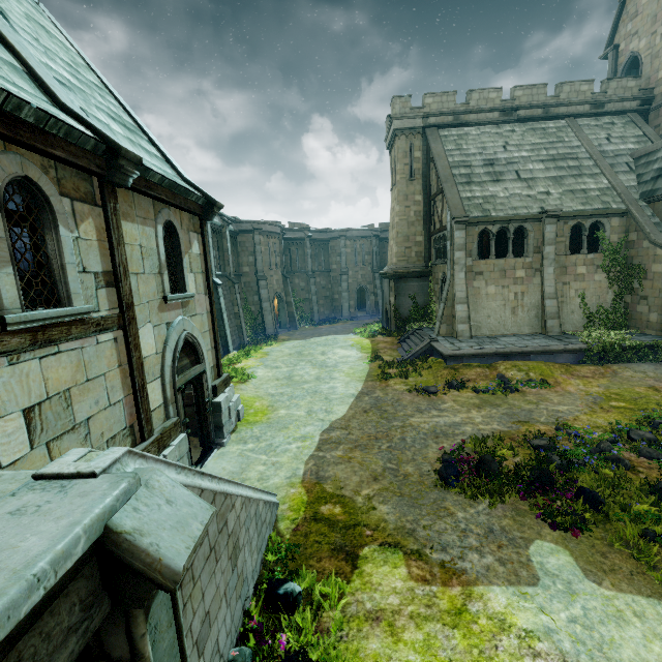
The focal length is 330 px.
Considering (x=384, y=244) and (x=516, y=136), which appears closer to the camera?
(x=516, y=136)

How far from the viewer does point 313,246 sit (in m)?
37.5

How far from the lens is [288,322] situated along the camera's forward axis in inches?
1328

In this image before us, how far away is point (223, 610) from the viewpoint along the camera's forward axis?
4.27 meters

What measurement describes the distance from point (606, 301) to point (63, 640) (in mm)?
24330

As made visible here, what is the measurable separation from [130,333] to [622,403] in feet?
51.4

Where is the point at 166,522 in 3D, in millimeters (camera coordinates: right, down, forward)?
(-1188, 1381, 2383)

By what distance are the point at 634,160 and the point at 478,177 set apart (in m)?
9.35

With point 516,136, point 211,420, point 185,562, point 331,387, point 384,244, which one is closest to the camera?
point 185,562

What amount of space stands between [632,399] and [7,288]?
1757 centimetres

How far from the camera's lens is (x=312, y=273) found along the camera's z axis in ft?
122

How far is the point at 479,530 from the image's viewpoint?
6.61 metres

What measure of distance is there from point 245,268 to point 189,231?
2020 cm

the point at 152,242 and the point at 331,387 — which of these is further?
the point at 331,387

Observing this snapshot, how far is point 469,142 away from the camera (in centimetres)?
2208

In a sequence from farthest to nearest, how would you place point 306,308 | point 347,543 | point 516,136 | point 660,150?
1. point 306,308
2. point 516,136
3. point 660,150
4. point 347,543

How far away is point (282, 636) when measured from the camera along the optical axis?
4266 mm

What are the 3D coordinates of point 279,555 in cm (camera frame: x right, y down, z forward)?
(-95, 419, 616)

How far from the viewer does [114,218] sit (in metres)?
6.35

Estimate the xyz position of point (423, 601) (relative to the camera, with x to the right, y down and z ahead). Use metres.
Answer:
(1.47, 4.29, 5.25)

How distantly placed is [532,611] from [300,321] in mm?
30358

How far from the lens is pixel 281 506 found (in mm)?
7621

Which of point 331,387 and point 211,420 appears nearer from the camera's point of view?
point 211,420
